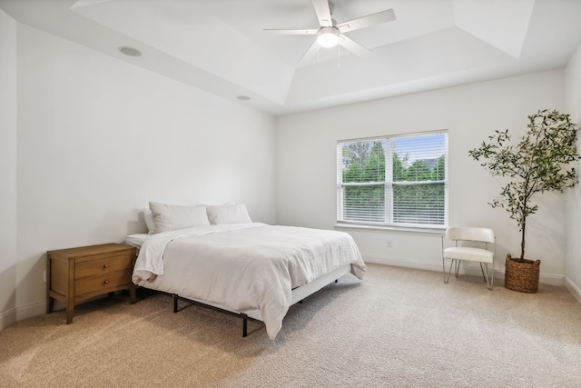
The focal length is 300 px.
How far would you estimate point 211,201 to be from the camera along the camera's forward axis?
15.3ft

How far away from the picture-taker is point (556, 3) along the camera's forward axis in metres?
2.57

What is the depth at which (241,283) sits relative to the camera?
238cm

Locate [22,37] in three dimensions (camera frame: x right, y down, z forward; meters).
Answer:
(-2.47, -1.44, 2.72)

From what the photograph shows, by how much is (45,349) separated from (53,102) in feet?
7.38

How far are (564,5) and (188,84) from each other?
4217 millimetres

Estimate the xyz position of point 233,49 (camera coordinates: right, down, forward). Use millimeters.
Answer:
(-726, -1848, 3781)

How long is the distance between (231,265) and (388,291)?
80.4 inches

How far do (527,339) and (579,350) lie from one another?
0.30 m

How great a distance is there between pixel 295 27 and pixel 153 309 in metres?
3.50

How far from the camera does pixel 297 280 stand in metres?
2.57

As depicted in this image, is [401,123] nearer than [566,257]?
No

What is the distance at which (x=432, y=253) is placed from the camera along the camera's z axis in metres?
4.43

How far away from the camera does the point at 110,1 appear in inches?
103

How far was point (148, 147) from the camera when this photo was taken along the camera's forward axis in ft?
12.5

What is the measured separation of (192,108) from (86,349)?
3.25 m

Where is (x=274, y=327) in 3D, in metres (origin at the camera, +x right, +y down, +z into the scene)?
(-0.12, 1.00, 2.22)

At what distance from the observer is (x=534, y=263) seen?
11.3 feet

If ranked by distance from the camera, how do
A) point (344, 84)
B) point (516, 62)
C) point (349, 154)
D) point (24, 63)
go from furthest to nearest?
point (349, 154)
point (344, 84)
point (516, 62)
point (24, 63)

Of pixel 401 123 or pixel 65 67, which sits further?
pixel 401 123

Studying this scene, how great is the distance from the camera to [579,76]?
10.4 ft

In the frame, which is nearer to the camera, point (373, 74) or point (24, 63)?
point (24, 63)

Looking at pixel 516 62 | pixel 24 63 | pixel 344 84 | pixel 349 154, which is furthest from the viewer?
pixel 349 154
